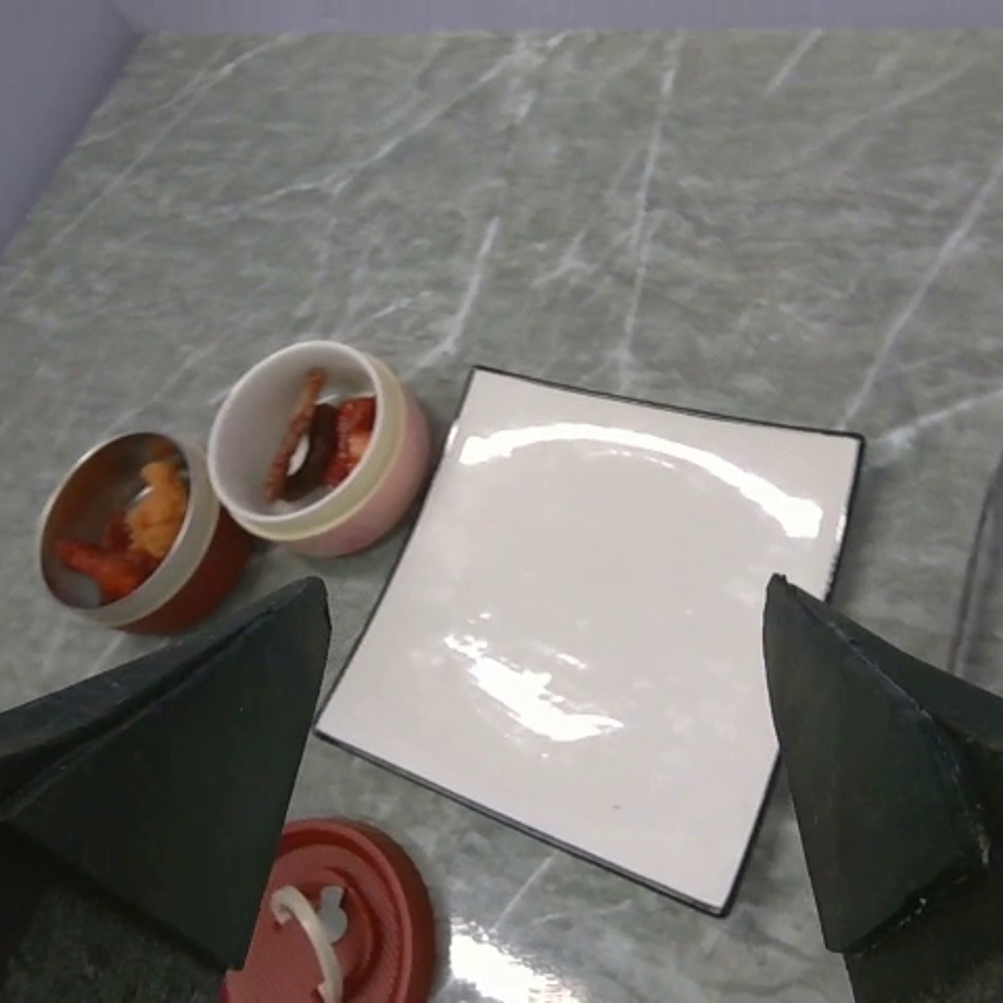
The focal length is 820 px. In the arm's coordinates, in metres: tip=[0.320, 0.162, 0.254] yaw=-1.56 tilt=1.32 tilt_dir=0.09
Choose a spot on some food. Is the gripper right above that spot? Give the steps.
Food: at (314, 381)
Spot straight below the gripper: (733, 754)
Error right in the image ≈ -0.214 m
Error up in the image ≈ 0.207 m
Image right, in the arm's axes = (cos(yaw), sin(yaw)) = (cos(-1.56), sin(-1.56)) = (0.011, -1.000)
Image up, in the arm's axes = (-sin(yaw), cos(yaw)) = (1.000, 0.011)
Move = error right × image right + error up × image up = -0.214 × (0.011, -1.000) + 0.207 × (1.000, 0.011) = (0.205, 0.216) m
Target = tip + move = (0.320, 0.162) + (0.205, 0.216) = (0.525, 0.378) m
Distance to move = √(0.205² + 0.216²) = 0.298 m
Lined up (within 0.02 m)? 0.298 ≥ 0.02, so no
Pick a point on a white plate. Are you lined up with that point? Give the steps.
White plate: at (556, 667)
Spot straight below the gripper: (733, 754)
Error right in the image ≈ -0.081 m
Error up in the image ≈ 0.044 m
Image right, in the arm's axes = (cos(yaw), sin(yaw)) = (cos(-1.56), sin(-1.56)) = (0.011, -1.000)
Image up, in the arm's axes = (-sin(yaw), cos(yaw)) = (1.000, 0.011)
Move = error right × image right + error up × image up = -0.081 × (0.011, -1.000) + 0.044 × (1.000, 0.011) = (0.043, 0.081) m
Target = tip + move = (0.320, 0.162) + (0.043, 0.081) = (0.363, 0.243) m
Distance to move = √(0.043² + 0.081²) = 0.092 m
Lined up (within 0.02 m)? 0.092 ≥ 0.02, so no
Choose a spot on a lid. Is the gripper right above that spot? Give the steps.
Lid: at (341, 930)
Spot straight below the gripper: (733, 754)
Error right in the image ≈ -0.180 m
Error up in the image ≈ -0.071 m
Image right, in the arm's axes = (cos(yaw), sin(yaw)) = (cos(-1.56), sin(-1.56)) = (0.011, -1.000)
Image up, in the arm's axes = (-sin(yaw), cos(yaw)) = (1.000, 0.011)
Move = error right × image right + error up × image up = -0.180 × (0.011, -1.000) + (-0.071) × (1.000, 0.011) = (-0.073, 0.179) m
Target = tip + move = (0.320, 0.162) + (-0.073, 0.179) = (0.247, 0.341) m
Distance to move = √((-0.073)² + 0.179²) = 0.193 m
Lined up (within 0.02 m)? 0.193 ≥ 0.02, so no
